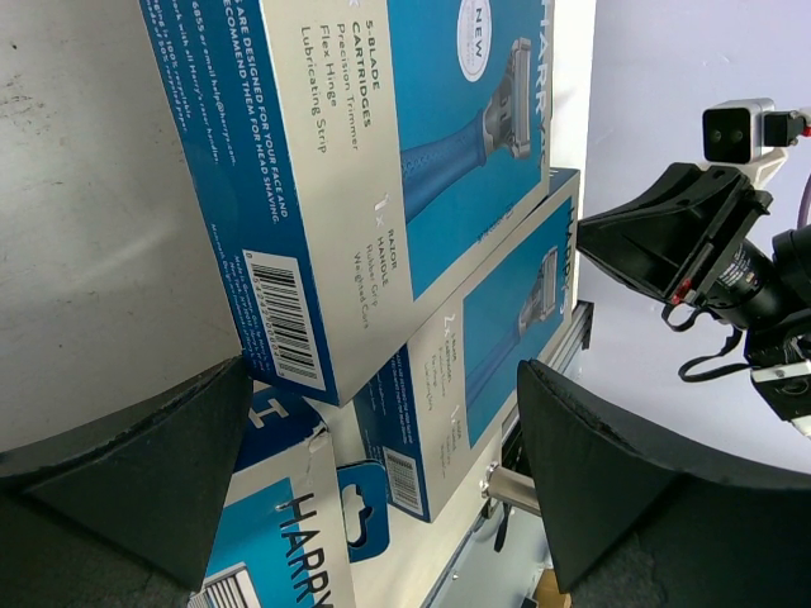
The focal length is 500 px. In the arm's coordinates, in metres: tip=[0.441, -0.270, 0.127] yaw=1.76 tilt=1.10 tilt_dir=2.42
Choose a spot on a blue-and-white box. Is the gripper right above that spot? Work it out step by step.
Blue-and-white box: at (280, 554)
Spot straight below the gripper: (180, 307)
Offset right in the picture ≈ -0.028 m, ignoring height (the point only appears right of the landing spot because of the viewpoint)
Offset up in the picture ≈ -0.060 m
Picture right, in the arm's axes = (cos(yaw), sin(yaw)) = (cos(1.76), sin(1.76)) = (-0.188, 0.982)
Picture up, in the arm's axes = (-sin(yaw), cos(yaw)) = (-0.982, -0.188)
Move = offset right × picture right + offset up × picture up = -0.028 × (-0.188, 0.982) + (-0.060) × (-0.982, -0.188) = (0.064, -0.016) m
New position = tip + move = (0.441, -0.270) + (0.064, -0.016) = (0.505, -0.286) m
Distance to move = √(0.064² + (-0.016)²) = 0.066 m
Lined up (within 0.02 m)? 0.066 ≥ 0.02, so no
